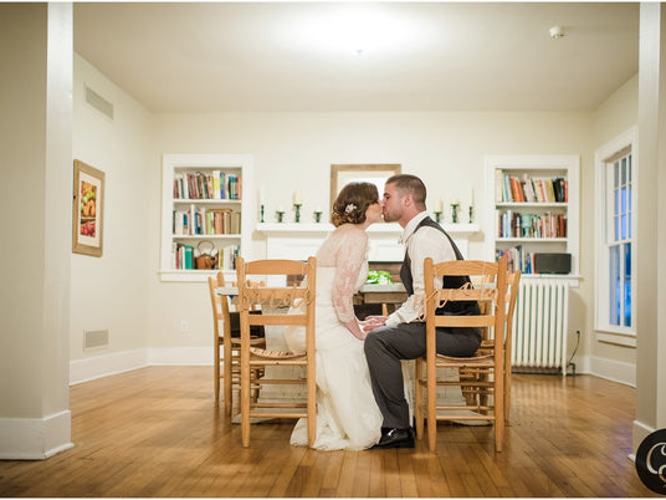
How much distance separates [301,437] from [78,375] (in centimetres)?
340

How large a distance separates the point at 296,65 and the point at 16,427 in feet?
13.8

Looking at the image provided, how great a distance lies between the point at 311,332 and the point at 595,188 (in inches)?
204

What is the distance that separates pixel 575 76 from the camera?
656 cm

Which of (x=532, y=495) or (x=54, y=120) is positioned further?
(x=54, y=120)

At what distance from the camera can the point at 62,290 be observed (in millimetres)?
3307

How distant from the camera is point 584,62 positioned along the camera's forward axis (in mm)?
6160

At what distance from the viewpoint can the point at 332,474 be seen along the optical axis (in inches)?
113

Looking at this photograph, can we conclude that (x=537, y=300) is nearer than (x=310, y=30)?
No

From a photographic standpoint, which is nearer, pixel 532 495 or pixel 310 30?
pixel 532 495

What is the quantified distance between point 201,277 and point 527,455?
5280mm

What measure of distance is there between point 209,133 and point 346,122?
1.55 metres

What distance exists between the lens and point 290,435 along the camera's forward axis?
12.2ft

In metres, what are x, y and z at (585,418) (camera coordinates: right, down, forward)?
(1.57, 1.04, 4.40)

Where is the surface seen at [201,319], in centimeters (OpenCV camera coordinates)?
(-147, 77, 795)

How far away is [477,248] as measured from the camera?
25.6 feet

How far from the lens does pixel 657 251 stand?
3.01 meters

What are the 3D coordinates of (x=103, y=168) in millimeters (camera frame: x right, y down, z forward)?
(-2200, -781, 6824)

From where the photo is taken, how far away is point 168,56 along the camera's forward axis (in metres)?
6.12

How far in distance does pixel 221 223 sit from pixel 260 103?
1.40m

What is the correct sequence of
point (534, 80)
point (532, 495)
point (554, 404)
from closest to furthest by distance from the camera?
point (532, 495) < point (554, 404) < point (534, 80)

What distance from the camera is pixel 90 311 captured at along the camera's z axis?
650 centimetres

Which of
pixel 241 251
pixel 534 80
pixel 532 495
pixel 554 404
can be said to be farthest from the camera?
pixel 241 251
